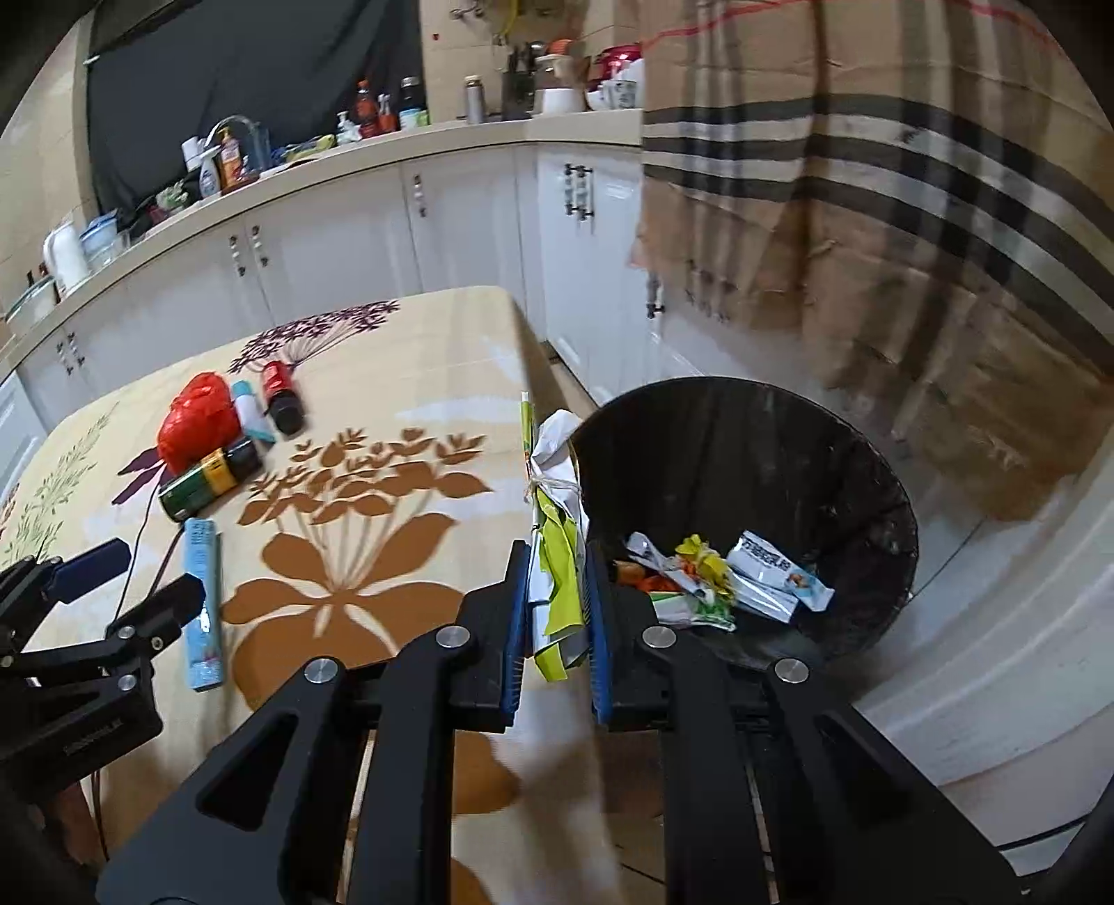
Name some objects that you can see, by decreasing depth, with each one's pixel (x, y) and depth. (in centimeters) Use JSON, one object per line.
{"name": "silver thermos bottle", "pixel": [475, 107], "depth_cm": 111.6}
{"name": "black trash bin", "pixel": [717, 459], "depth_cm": 37.6}
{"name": "white blue wrapper", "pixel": [752, 557], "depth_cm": 33.6}
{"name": "red black bottle", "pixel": [284, 405], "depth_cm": 21.8}
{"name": "dark green bottle", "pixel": [222, 470], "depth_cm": 18.3}

